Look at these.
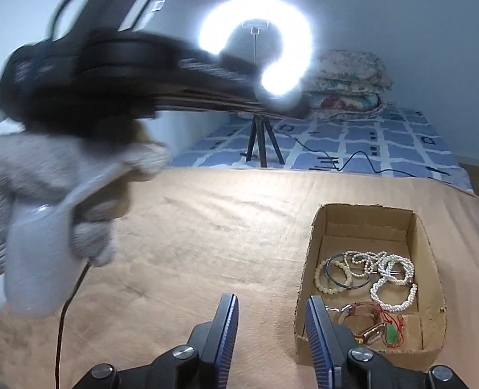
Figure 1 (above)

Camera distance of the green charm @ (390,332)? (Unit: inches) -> 10.2 inches
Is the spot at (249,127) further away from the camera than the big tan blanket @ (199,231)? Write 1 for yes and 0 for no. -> 1
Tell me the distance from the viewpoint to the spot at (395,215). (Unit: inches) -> 15.9 inches
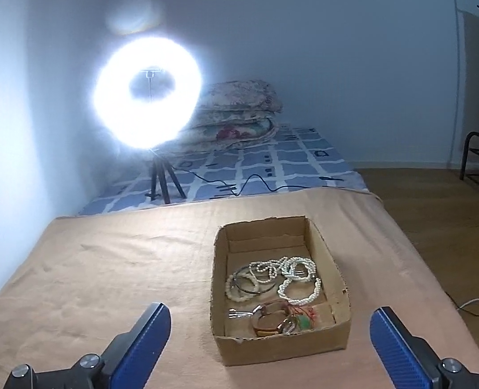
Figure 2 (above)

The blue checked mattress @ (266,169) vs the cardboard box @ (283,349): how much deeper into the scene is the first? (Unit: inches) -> 28.7 inches
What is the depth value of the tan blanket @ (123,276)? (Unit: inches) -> 19.8 inches
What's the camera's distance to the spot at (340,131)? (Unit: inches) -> 68.2 inches
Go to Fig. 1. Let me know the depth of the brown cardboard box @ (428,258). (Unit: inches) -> 12.0 inches
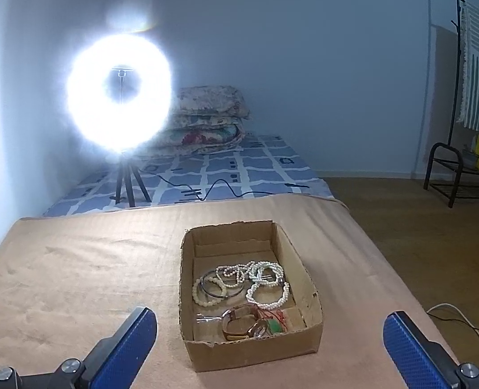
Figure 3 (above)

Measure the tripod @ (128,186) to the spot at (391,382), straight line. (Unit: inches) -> 29.5 inches
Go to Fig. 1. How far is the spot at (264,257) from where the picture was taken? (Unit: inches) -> 17.6 inches
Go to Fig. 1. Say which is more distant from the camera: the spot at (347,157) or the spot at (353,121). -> the spot at (353,121)
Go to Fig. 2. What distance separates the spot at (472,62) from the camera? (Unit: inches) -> 53.3 inches
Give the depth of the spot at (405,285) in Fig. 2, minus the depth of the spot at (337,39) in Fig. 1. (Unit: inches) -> -38.1 inches
